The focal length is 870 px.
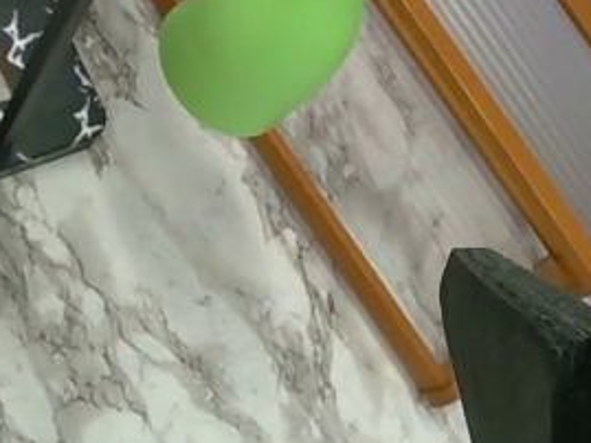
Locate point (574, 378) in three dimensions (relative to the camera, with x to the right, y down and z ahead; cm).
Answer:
(3.1, 1.7, 10.1)

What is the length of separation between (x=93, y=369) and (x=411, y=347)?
0.21m

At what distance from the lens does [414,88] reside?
68.2 centimetres

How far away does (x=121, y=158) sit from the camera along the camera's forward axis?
0.55 m

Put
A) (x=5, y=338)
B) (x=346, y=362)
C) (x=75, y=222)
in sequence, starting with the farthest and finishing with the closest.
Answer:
(x=346, y=362) → (x=75, y=222) → (x=5, y=338)

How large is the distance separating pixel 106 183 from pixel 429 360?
0.799 ft

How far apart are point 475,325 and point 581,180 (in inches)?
21.08

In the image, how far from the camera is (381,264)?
2.052 ft

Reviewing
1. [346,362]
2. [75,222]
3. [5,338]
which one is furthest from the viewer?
[346,362]

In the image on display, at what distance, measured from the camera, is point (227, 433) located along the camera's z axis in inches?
21.19

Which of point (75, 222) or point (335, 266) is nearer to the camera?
point (75, 222)

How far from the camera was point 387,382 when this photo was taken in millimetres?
604

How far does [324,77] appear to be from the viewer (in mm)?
415

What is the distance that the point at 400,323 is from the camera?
1.943 feet

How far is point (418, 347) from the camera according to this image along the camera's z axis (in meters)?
0.59

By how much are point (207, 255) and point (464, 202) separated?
22.3 centimetres

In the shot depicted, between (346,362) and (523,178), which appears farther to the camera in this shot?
(346,362)

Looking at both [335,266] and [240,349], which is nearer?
[240,349]

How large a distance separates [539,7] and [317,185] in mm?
189

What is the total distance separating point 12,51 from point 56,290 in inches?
5.79

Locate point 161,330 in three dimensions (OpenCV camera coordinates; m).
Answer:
(-0.083, 0.066, 0.533)

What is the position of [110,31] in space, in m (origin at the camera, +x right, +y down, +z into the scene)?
(-0.124, -0.127, 0.567)

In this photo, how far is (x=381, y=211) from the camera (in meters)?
0.64
